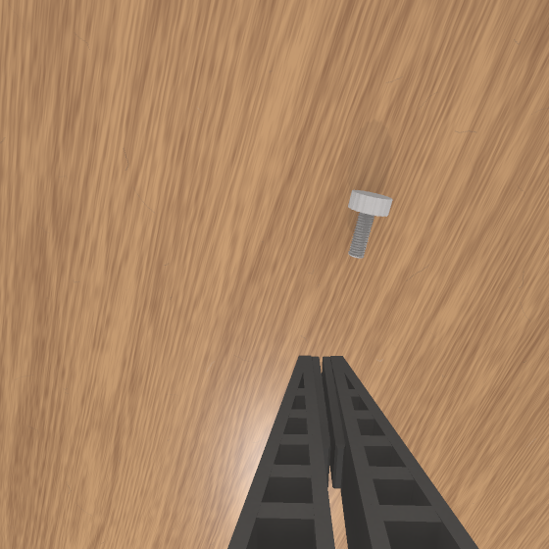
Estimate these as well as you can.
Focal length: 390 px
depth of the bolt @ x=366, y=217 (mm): 185
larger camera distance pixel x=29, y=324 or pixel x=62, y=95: pixel x=29, y=324
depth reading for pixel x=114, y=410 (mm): 233
